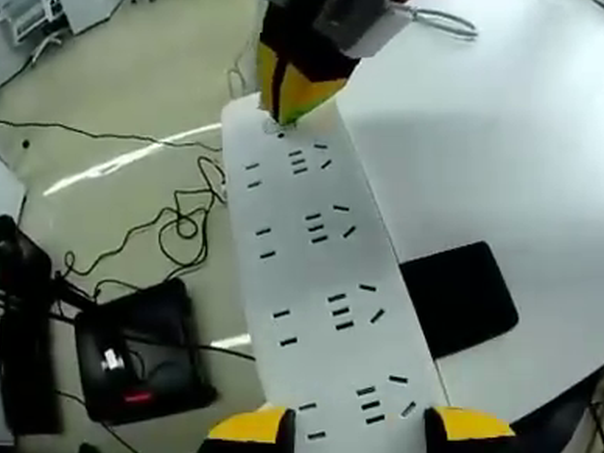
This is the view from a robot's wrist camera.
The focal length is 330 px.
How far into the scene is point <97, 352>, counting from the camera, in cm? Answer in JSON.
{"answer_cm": 79.3}
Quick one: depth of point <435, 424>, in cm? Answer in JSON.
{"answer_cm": 8.4}
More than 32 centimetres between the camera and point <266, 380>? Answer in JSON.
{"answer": false}
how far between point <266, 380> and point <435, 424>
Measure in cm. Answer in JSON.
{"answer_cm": 7.2}
